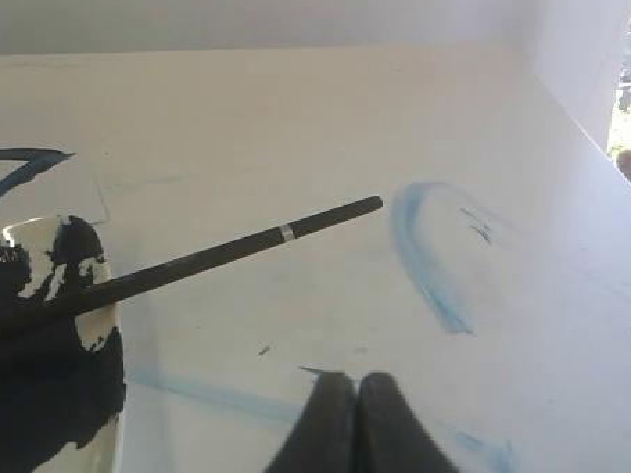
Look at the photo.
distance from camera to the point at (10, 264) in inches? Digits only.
15.6
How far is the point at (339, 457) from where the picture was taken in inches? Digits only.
3.5
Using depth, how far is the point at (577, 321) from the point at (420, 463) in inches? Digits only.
12.0
